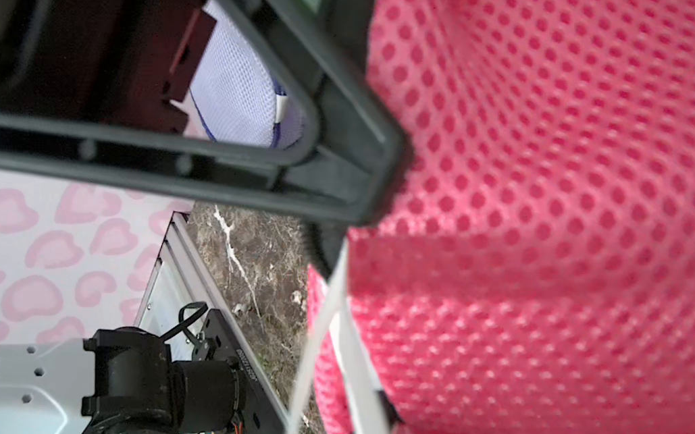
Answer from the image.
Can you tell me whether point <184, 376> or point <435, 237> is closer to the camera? point <435, 237>
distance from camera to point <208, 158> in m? 0.072 m
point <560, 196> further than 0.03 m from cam yep
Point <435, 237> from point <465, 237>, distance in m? 0.004 m
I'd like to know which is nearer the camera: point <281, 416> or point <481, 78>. point <481, 78>
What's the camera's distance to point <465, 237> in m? 0.067 m
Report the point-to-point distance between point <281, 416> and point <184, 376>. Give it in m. 0.095 m
